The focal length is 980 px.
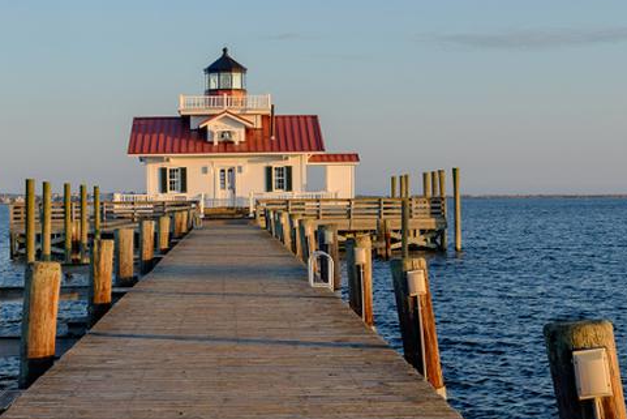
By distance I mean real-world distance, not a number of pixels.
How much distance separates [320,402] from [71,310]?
69.5ft

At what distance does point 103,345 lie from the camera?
32.2ft

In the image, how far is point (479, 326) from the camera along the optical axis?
77.3ft

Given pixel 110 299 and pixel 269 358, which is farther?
pixel 110 299

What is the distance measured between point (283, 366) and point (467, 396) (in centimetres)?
744

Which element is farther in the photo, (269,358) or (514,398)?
(514,398)

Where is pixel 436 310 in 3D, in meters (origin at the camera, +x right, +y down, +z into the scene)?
(3.36, 2.77, 27.12)

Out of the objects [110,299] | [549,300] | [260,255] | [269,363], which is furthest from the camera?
[549,300]

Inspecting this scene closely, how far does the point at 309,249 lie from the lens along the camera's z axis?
1948 cm

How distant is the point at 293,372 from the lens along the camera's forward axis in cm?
845

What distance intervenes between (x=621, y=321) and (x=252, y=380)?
62.0ft

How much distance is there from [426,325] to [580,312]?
18.2 m

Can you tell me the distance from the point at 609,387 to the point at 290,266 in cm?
1320

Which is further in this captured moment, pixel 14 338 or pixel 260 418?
pixel 14 338

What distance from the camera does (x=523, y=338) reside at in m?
21.7

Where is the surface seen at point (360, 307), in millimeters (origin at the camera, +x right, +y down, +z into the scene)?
(654, 1369, 13718)

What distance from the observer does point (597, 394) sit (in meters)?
5.35

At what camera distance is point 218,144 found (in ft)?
162

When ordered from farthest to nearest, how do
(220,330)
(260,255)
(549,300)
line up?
(549,300) → (260,255) → (220,330)

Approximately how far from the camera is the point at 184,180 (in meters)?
49.2

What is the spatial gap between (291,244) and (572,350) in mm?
17628

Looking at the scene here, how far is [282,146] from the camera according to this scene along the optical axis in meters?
49.4

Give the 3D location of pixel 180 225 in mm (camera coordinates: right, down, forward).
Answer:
(-4242, 495, 31015)
